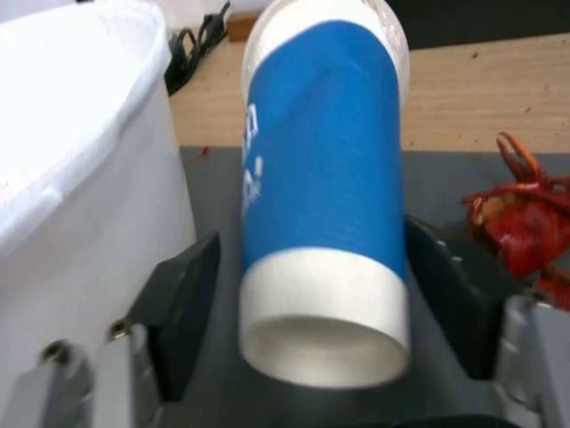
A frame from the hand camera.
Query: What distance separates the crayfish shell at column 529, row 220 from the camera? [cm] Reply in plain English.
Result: The camera's distance to the crayfish shell at column 529, row 220 comes out to 13.4 centimeters.
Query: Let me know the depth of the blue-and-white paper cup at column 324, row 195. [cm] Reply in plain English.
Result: The blue-and-white paper cup at column 324, row 195 lies at roughly 10.5 centimeters from the camera.
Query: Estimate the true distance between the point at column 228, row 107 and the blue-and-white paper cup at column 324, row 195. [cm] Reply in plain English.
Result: The Euclidean distance from the point at column 228, row 107 to the blue-and-white paper cup at column 324, row 195 measures 23.1 centimeters.
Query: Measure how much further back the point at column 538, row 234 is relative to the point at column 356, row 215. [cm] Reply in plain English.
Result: The point at column 538, row 234 is farther from the camera than the point at column 356, row 215 by 2.6 centimeters.
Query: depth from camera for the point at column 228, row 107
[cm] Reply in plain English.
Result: The distance between the lens and the point at column 228, row 107 is 30.8 centimeters.
